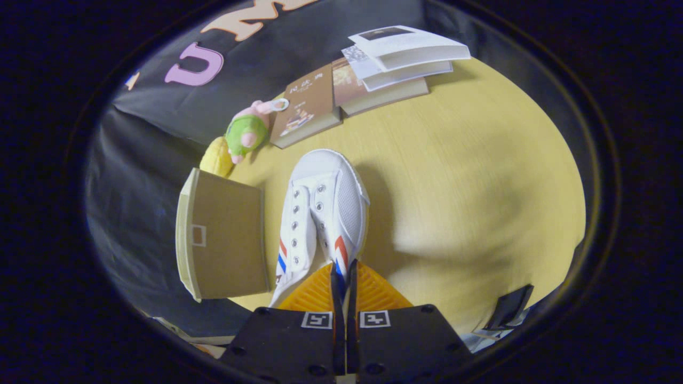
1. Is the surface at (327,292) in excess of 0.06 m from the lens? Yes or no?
yes
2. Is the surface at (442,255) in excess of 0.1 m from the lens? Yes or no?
yes
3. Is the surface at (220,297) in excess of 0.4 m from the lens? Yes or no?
no
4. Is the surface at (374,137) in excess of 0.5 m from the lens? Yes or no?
no
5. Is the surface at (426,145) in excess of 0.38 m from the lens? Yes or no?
no
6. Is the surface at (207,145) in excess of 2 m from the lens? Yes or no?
no
